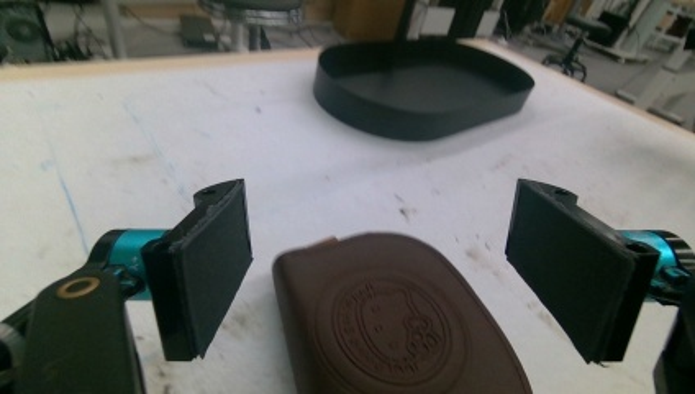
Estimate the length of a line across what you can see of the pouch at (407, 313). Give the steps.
Real span ~ 8.9 cm
Edges: (284, 313), (489, 313)
Span in pixels = 489 - 284 = 205 px
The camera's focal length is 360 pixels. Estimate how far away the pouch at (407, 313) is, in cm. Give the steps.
Distance from the camera = focal length * real span / span in pixels = 360 * 8.9 / 205 = 15.6 cm
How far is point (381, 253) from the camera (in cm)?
17.0
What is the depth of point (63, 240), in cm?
17.4
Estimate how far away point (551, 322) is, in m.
0.196
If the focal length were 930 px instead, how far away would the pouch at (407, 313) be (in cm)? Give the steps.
Distance from the camera = focal length * real span / span in pixels = 930 * 8.9 / 205 = 40.4 cm
